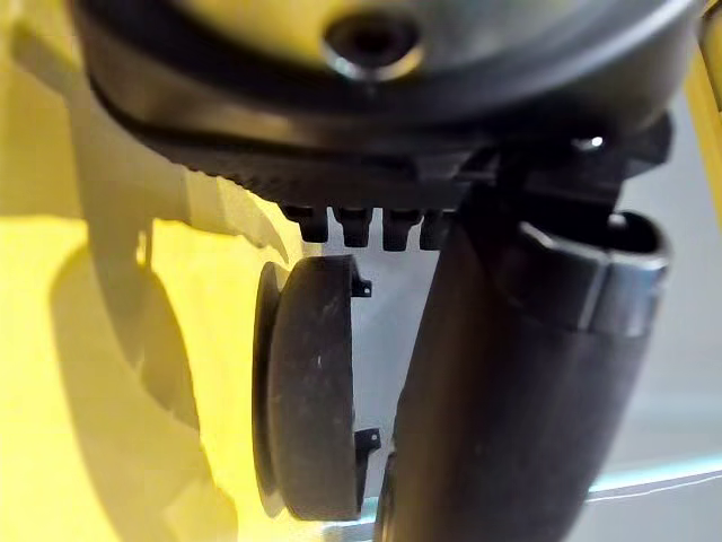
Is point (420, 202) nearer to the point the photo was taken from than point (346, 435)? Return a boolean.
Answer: true
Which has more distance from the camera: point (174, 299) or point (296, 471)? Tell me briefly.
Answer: point (296, 471)
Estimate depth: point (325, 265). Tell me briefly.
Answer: 16.0 centimeters or so.
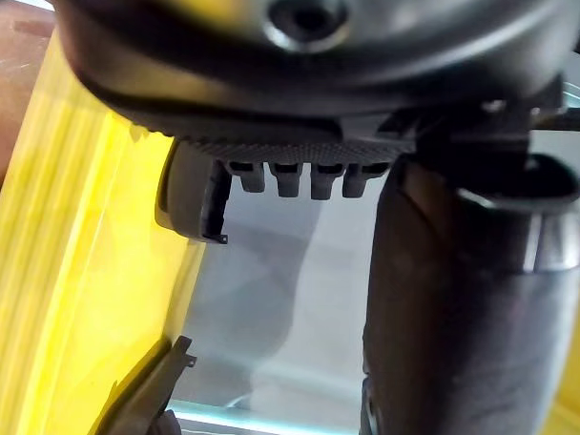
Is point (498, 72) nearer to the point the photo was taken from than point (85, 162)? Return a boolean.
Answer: true
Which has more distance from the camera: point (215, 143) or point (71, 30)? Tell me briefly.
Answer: point (215, 143)
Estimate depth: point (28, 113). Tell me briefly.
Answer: 16.5 centimeters or so.
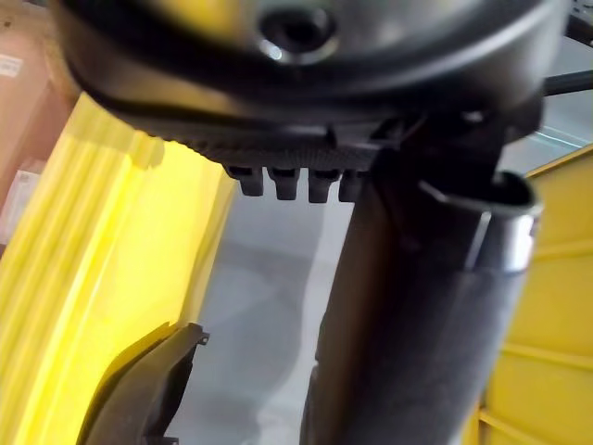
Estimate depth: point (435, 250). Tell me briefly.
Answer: 4.2 centimeters or so.
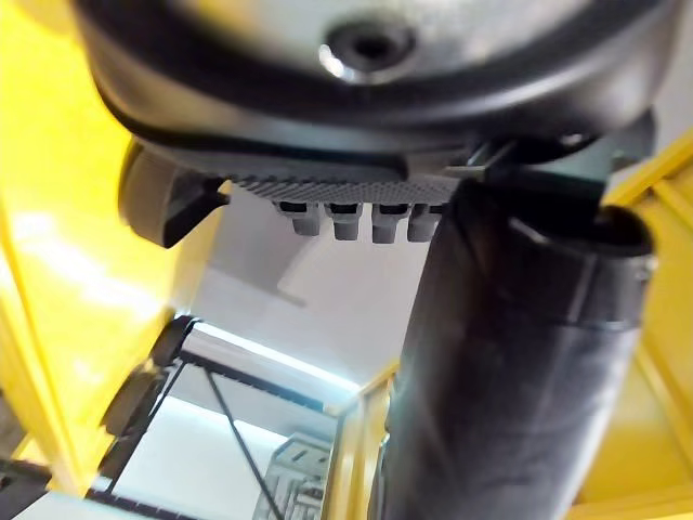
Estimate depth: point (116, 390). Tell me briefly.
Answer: 60.2 centimeters or so.
